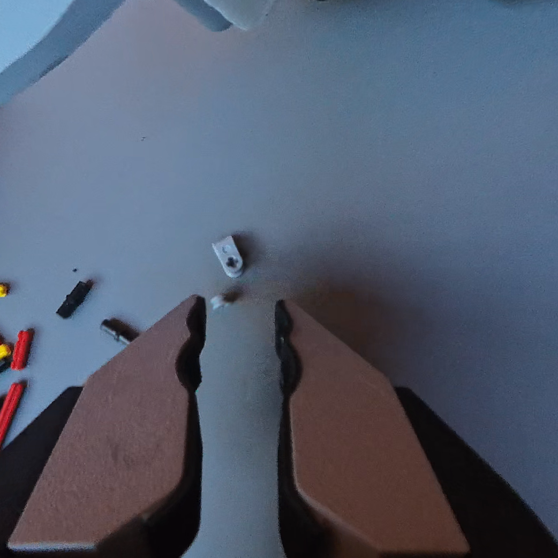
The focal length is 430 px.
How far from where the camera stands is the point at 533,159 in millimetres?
188

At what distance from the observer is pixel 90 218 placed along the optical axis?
0.569ft

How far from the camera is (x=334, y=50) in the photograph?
19.6 centimetres

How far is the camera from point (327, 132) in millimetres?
187

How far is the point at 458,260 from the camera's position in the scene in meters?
0.177

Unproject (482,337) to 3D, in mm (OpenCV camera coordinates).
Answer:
(76, 24, 170)

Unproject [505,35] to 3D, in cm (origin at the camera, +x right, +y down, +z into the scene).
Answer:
(8.9, -9.4, 20.0)

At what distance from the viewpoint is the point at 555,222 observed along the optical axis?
0.597ft

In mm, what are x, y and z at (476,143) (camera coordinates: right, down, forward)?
(76, -50, 189)

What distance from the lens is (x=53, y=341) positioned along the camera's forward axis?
161mm

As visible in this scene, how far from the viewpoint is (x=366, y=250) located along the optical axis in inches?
6.92

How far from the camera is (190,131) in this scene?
0.184 m
